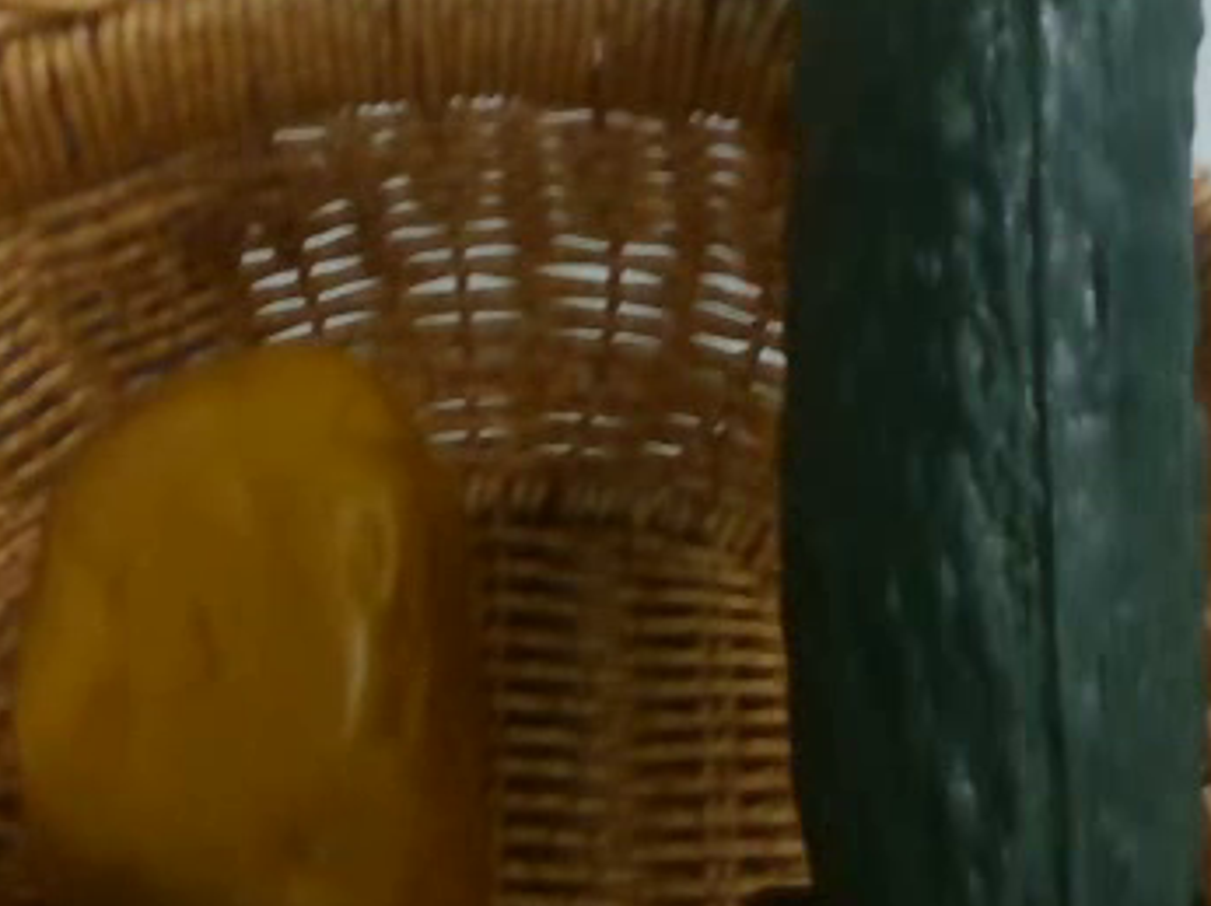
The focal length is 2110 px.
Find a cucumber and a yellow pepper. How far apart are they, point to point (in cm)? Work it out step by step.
Cucumber: at (995, 309), depth ≈ 14.8 cm
Yellow pepper: at (250, 715), depth ≈ 25.1 cm
Offset across the image ≈ 7.8 cm
Depth offset = 25.1 - 14.8 = 10.3 cm
Straight-line distance = √(offset across the image² + depth offset²) = √(7.8² + 10.3²) = 12.9 cm
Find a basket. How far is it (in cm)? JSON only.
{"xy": [481, 169], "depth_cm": 28.3}
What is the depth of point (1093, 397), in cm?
14.9
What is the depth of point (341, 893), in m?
0.249
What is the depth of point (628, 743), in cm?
29.3
